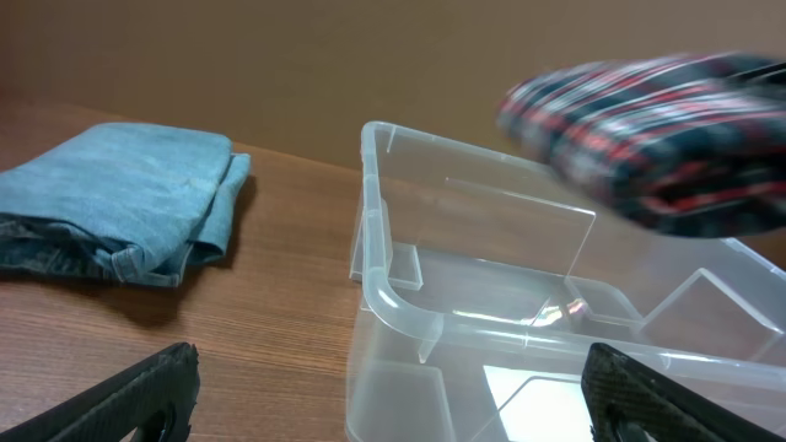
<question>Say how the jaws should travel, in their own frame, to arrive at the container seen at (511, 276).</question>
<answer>Shift 139 millimeters right, 197 millimeters down and 330 millimeters forward.</answer>
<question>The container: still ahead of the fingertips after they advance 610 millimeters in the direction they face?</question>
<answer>nope</answer>
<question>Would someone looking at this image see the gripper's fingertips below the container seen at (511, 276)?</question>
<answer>Yep.</answer>
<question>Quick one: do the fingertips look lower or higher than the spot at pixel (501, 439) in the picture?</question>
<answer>The fingertips are higher in the picture.</answer>
